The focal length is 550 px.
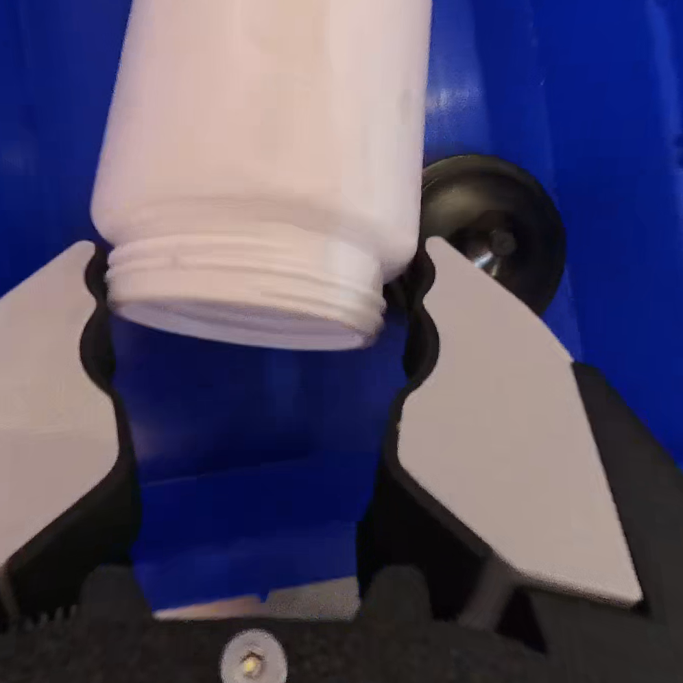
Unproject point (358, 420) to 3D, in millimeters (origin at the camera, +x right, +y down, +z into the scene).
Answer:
(4, 26, 206)

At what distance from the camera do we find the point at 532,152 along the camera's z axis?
0.210m

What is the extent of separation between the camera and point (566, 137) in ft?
0.662

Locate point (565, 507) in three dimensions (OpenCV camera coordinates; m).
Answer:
(0.026, 0.019, 0.074)

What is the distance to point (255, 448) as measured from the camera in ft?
0.648

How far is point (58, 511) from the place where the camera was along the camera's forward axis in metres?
0.064

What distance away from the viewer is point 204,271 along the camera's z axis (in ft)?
0.313

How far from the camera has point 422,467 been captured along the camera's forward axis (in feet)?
0.249

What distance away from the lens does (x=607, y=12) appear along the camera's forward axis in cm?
17.6

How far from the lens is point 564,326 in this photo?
21.7cm

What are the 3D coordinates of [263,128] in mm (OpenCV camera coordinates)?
(-15, -39, 95)

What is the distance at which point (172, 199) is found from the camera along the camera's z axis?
9.4 centimetres
